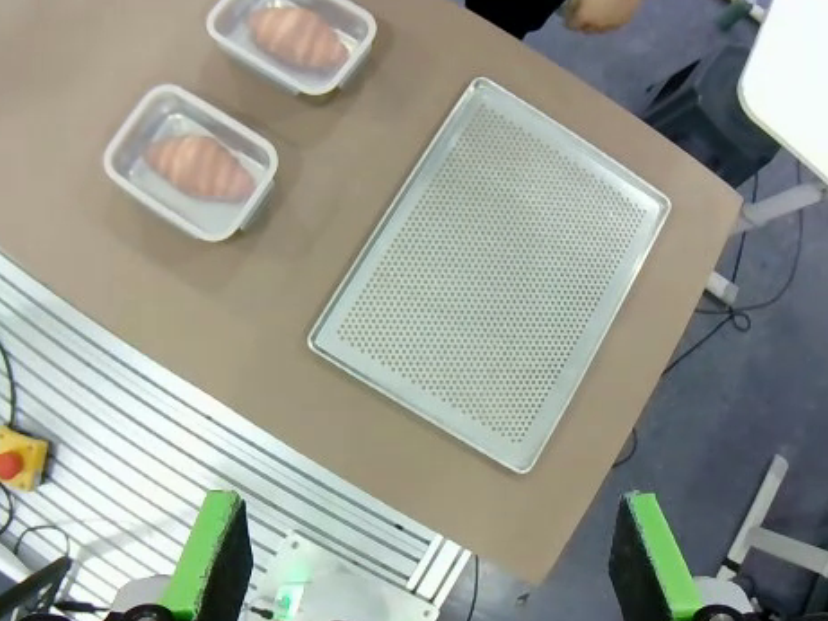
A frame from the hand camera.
Query: If someone claimed the container at (167,113) is smaller than the perforated tray at (478,300), would they be in error?
Result: No
Query: Would the gripper need to open wider for the container at (167,113) than for the perforated tray at (478,300)?
Result: No
